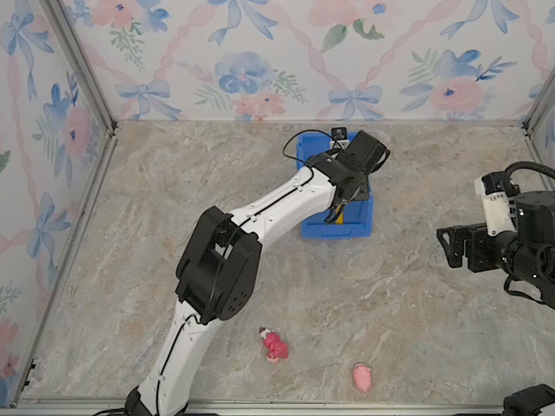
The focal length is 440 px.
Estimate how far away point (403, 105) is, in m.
1.22
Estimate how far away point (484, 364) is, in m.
0.83
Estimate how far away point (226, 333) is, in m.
0.87
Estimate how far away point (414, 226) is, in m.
1.03
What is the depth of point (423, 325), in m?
0.88
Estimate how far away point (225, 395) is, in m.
0.80
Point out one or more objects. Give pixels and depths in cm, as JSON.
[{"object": "pink strawberry toy", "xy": [275, 349], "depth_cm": 81.8}, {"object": "pink pig toy", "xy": [362, 374], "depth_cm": 80.8}]
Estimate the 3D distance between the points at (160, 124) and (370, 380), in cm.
83.5
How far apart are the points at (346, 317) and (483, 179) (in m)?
0.40
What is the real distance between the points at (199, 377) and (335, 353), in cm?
25.9
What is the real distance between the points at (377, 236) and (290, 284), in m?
0.23
